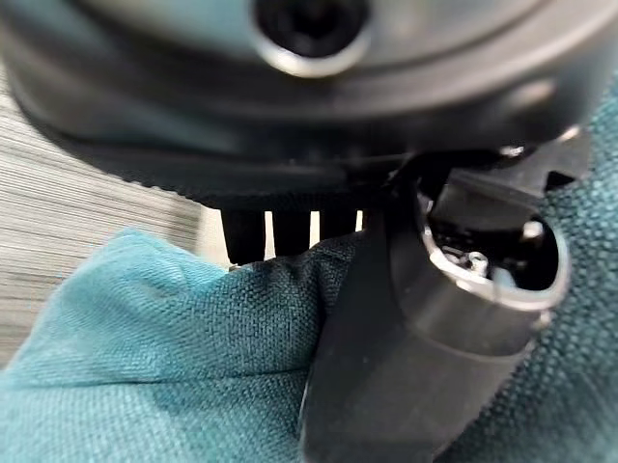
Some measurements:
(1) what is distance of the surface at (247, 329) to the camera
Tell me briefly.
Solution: About 8.1 centimetres from the camera.
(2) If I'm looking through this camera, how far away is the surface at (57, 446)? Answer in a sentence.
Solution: It's roughly 6.6 centimetres from the lens.
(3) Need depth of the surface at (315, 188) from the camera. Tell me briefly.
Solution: Roughly 7.2 centimetres from the viewpoint.
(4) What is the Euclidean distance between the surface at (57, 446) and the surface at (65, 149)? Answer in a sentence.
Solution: I'd say 6.7 centimetres.
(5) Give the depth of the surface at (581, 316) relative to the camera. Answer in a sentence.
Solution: It's roughly 6.9 centimetres from the lens.
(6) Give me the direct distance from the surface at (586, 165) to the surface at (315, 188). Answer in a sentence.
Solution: The distance is about 6.1 centimetres.
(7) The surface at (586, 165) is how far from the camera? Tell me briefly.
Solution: 6.4 centimetres from the camera.
